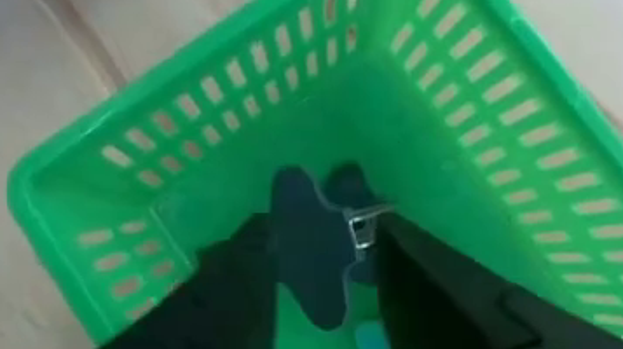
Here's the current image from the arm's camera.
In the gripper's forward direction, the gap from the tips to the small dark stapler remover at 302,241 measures 1.7cm.
